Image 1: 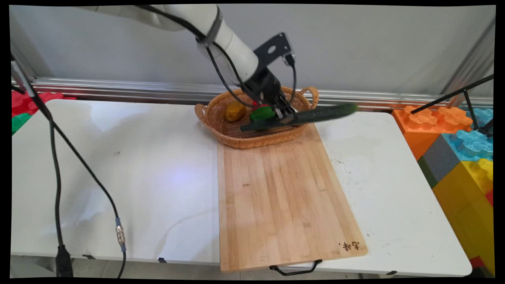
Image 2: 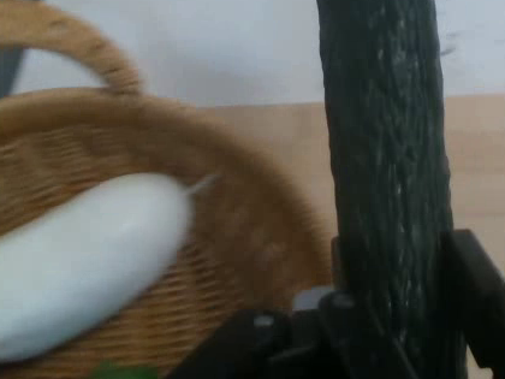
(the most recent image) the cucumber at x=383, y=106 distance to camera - 16.1 cm
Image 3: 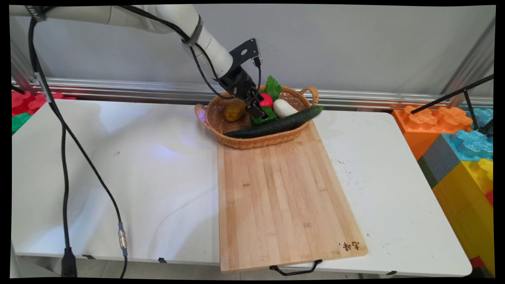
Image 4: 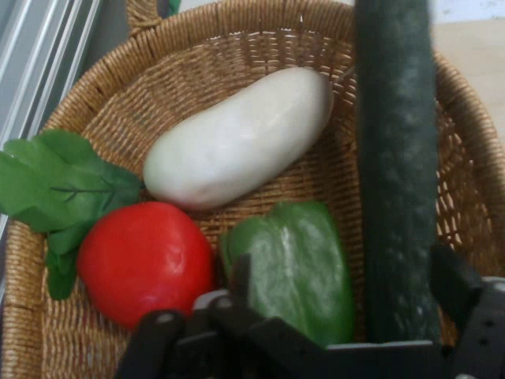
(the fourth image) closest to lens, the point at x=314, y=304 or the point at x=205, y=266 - the point at x=314, y=304
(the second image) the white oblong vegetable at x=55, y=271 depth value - 32.3 cm
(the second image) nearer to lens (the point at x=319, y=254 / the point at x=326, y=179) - the point at x=319, y=254
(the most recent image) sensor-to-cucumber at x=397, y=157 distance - 22.2 cm
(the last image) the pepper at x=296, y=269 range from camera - 23.0 cm
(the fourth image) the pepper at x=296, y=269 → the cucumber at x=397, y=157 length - 7.1 cm
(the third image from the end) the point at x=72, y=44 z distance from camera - 33.2 cm
